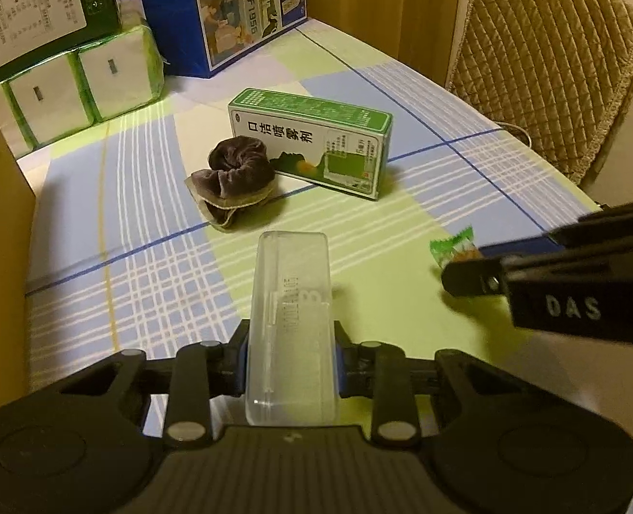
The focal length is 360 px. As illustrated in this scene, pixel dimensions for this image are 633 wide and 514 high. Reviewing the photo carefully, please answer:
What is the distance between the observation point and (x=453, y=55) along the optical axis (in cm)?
78.7

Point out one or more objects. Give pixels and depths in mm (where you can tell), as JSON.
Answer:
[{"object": "checked tablecloth", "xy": [147, 282], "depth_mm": 211}, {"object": "clear plastic case", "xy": [289, 315]}, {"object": "quilted chair", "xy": [548, 55], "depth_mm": 531}, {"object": "brown velvet scrunchie", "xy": [234, 175], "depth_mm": 215}, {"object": "green medicine box", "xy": [312, 142], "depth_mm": 235}, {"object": "candy", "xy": [454, 249], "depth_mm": 187}]

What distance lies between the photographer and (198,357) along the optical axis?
9.2 centimetres

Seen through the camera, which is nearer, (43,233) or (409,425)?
(409,425)

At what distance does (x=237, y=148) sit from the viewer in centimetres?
23.7

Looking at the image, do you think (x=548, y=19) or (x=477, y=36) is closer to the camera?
(x=548, y=19)

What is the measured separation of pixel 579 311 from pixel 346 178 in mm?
190

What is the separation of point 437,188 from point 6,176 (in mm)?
348

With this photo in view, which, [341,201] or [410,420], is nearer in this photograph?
[410,420]

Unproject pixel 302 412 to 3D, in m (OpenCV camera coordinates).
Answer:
(-0.004, 0.049, 0.105)

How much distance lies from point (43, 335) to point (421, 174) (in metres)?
0.303

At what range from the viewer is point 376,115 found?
0.740 feet

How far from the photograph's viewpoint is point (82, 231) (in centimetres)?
23.7

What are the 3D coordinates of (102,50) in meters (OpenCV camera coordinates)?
(-0.220, -0.214, 0.279)

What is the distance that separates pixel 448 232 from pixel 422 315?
71 millimetres

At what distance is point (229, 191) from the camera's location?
21.5 centimetres

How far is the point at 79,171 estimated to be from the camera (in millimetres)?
284

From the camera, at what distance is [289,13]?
486 millimetres
